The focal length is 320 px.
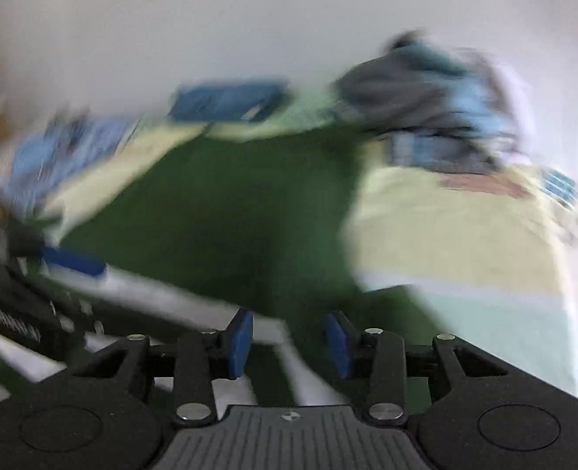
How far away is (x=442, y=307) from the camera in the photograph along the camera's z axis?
249mm

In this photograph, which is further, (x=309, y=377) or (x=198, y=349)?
(x=309, y=377)

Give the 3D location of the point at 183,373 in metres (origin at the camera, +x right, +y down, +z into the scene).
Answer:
(-0.025, 0.033, 0.070)

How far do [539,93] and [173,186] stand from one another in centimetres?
73.1

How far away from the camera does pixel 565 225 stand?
44.6 centimetres

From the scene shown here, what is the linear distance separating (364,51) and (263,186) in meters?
0.439

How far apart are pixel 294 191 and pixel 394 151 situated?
170 millimetres

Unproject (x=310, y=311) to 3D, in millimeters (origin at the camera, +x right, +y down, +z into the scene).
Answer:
(17, 63, 263)

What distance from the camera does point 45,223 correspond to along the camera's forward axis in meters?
0.433

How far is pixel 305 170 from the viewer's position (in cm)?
43.3

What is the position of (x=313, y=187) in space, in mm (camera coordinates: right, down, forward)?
(30, -59, 402)

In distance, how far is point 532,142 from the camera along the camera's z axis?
37.8cm

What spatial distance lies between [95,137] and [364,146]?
80.1 centimetres

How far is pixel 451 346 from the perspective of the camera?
7.9 centimetres

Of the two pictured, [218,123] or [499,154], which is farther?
[218,123]

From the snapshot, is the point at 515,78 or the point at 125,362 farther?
the point at 515,78

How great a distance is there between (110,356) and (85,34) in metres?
1.269

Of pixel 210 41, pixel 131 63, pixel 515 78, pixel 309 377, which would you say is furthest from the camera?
pixel 131 63

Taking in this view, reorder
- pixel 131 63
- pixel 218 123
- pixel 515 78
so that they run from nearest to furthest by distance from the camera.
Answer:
pixel 515 78 → pixel 218 123 → pixel 131 63

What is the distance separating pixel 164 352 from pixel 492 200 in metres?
0.404

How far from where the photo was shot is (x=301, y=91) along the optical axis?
73.6 cm

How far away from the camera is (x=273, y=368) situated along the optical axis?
226mm

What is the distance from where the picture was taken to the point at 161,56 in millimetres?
810
